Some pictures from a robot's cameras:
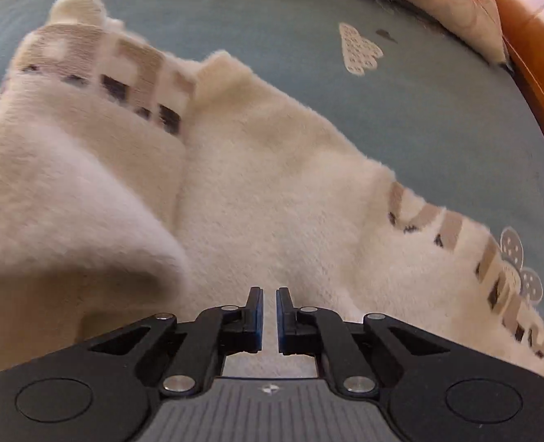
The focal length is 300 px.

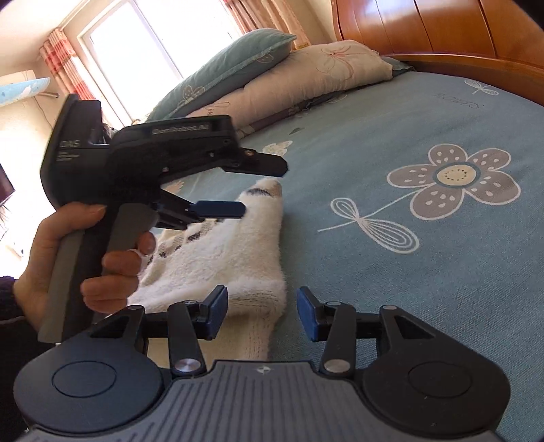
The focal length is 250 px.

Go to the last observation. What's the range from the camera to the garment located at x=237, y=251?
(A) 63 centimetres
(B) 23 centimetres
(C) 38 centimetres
B
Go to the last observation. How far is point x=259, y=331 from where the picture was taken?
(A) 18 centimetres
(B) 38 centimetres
A
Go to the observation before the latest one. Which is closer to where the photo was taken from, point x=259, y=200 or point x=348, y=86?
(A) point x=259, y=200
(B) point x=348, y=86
A
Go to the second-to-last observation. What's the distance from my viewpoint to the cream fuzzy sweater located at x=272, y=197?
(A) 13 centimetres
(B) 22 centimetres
B
